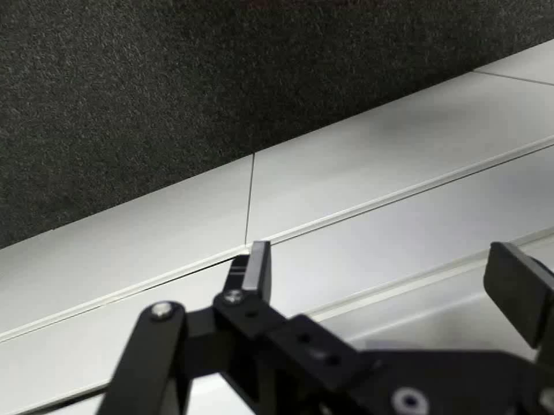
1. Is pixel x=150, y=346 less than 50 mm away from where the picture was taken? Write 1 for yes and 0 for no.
0
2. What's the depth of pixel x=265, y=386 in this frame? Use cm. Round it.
Maybe 10 cm.
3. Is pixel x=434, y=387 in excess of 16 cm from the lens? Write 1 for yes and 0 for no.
0
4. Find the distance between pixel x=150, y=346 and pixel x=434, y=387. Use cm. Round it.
Approximately 6 cm.
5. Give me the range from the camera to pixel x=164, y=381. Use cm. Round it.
I'd estimate 9 cm.
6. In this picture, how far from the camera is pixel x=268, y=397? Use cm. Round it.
It's about 10 cm away.
